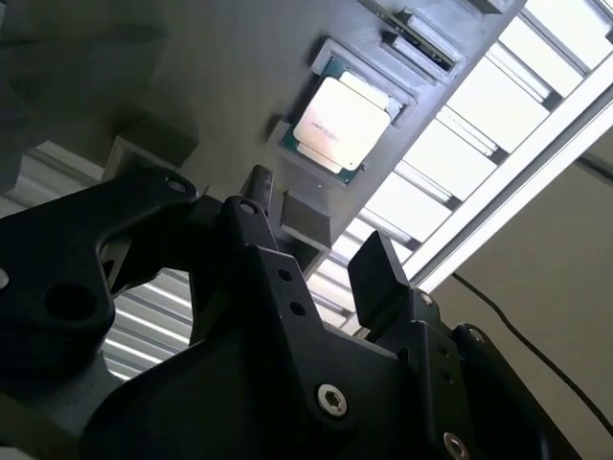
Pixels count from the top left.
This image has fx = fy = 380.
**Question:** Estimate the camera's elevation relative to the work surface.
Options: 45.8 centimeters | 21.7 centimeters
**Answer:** 21.7 centimeters

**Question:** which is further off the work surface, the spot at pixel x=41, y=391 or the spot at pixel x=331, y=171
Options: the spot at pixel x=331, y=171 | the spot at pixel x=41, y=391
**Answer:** the spot at pixel x=41, y=391

